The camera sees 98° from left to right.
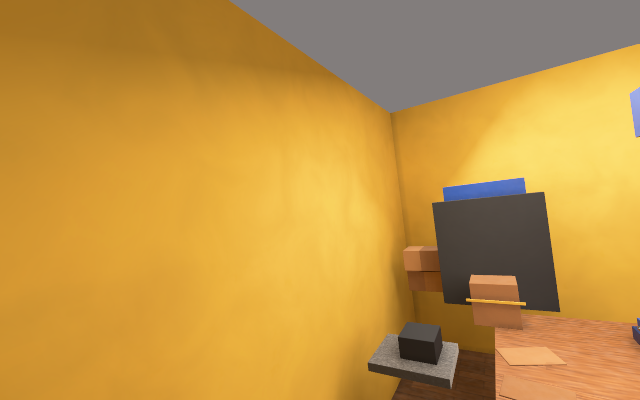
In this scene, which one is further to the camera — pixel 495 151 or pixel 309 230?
pixel 495 151

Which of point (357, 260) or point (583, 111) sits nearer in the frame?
point (357, 260)

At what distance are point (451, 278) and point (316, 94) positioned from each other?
59.77 inches

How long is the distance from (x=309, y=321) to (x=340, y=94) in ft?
4.814

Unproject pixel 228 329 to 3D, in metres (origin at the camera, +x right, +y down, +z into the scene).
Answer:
(-0.317, 0.449, 0.974)

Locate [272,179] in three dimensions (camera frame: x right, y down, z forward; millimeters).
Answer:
(-212, -92, 1255)

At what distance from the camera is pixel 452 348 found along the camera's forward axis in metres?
1.327

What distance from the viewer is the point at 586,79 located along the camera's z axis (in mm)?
2146

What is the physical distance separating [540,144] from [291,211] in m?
2.232

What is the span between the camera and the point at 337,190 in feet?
5.796

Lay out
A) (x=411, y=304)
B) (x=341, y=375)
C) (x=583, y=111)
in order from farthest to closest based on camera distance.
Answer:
(x=411, y=304) → (x=583, y=111) → (x=341, y=375)

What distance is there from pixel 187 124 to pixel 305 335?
41.20 inches

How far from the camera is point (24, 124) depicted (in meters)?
0.599

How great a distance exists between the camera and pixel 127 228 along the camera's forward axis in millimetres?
743

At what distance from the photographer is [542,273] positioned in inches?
66.02

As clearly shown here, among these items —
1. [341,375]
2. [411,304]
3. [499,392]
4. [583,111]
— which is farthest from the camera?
[411,304]

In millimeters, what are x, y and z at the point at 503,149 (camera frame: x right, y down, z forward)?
(1595, -439, 2442)

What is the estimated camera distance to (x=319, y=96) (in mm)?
1703

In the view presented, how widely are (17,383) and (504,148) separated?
300.4 centimetres

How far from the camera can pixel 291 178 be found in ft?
4.511

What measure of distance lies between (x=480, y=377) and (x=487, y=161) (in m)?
1.800

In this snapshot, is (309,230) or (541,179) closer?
(309,230)

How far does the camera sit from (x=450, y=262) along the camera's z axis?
193.9 centimetres
